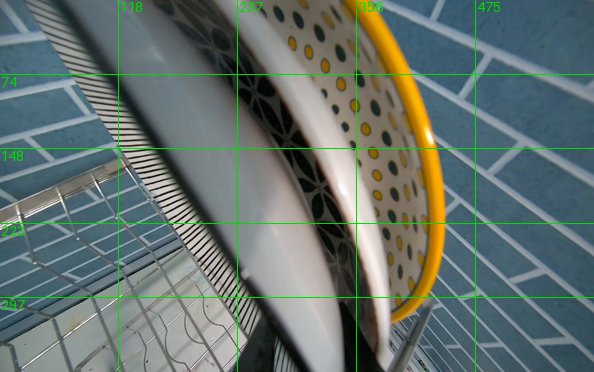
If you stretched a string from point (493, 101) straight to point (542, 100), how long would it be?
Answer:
I'd say 3.1 cm.
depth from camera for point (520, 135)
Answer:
It's roughly 18.4 cm from the lens.
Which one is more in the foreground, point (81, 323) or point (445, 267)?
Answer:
The nearer one is point (445, 267).
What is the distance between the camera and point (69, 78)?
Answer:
Its depth is about 22.7 cm.
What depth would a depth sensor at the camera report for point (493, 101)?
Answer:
Its depth is about 18.9 cm.
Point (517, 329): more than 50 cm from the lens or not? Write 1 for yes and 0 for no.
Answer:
0
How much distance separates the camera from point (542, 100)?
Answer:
Looks like 16.5 cm.
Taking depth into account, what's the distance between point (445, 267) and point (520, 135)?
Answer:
It's about 19.4 cm.
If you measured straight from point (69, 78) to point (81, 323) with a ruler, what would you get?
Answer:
Somewhere around 40.2 cm.
